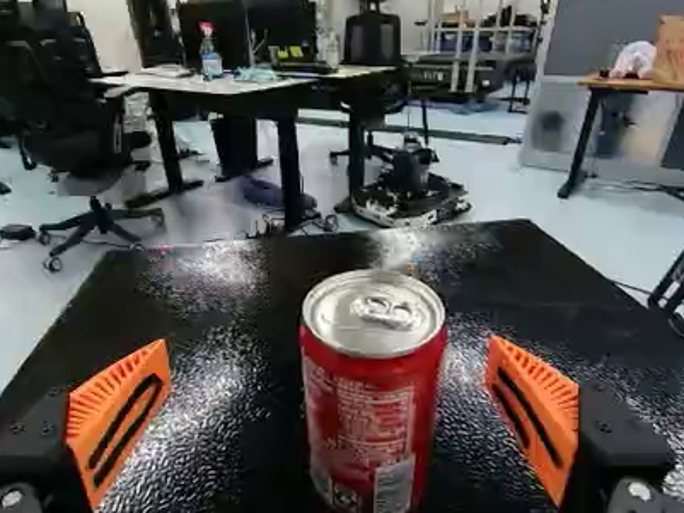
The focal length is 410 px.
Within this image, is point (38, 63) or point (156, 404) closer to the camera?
point (156, 404)

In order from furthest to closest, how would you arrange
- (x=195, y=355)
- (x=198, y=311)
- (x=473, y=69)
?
(x=473, y=69)
(x=198, y=311)
(x=195, y=355)

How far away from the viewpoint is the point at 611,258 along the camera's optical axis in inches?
82.22

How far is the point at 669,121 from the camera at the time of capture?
2.741 m

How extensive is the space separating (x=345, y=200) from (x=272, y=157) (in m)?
1.297

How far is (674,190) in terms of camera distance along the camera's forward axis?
9.540 ft

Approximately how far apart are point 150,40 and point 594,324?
452.5 cm

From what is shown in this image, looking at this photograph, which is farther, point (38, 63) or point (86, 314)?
point (38, 63)

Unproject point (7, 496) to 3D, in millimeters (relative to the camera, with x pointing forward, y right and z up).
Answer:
(97, -84, -60)

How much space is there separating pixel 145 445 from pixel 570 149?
11.881 feet

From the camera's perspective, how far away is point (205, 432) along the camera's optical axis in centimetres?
22.5

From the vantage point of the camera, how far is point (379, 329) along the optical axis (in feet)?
0.482

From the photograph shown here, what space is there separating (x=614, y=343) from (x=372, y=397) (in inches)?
9.16

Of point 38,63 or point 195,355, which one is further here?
point 38,63

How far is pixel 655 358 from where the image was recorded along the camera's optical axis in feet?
0.907

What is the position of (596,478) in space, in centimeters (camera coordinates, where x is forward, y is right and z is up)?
(11.3, 7.0, -6.1)

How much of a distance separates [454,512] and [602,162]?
352.9cm

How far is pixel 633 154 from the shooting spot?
2932mm

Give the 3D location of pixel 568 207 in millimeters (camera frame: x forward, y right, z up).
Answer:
(2681, 1462, 319)

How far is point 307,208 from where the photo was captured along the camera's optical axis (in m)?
2.417

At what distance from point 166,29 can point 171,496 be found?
14.370 ft

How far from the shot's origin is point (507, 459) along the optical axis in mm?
212

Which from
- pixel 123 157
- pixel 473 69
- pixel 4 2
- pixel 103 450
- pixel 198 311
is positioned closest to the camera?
pixel 103 450
